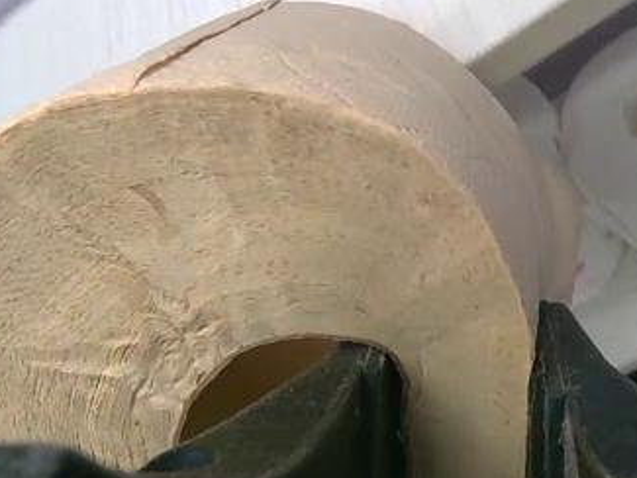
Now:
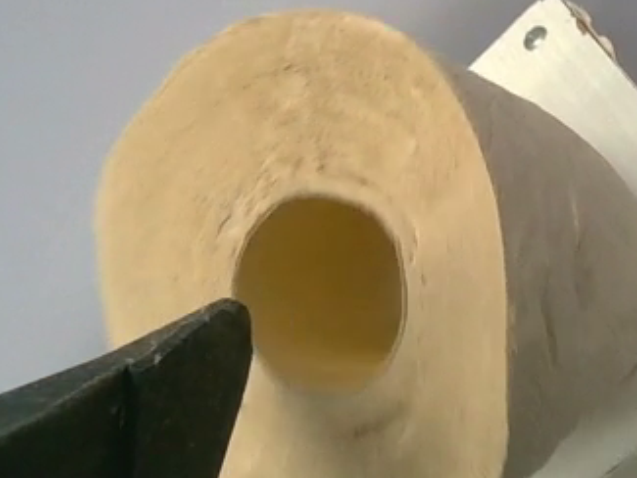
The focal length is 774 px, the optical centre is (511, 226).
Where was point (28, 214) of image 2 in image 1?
out of view
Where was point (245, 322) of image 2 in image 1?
on the gripper
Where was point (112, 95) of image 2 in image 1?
out of view
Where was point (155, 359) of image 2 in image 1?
on the gripper
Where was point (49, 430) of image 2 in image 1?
on the gripper
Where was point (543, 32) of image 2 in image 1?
out of view
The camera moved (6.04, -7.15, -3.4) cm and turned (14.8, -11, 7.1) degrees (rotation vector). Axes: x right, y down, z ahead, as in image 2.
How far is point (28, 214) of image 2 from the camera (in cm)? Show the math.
Match in image 1: out of view, so can't triangulate
Depth ≈ 36.2 cm
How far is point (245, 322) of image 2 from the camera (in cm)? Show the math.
Match in image 1: it moves with the camera, so can't triangulate
Depth ≈ 14.5 cm
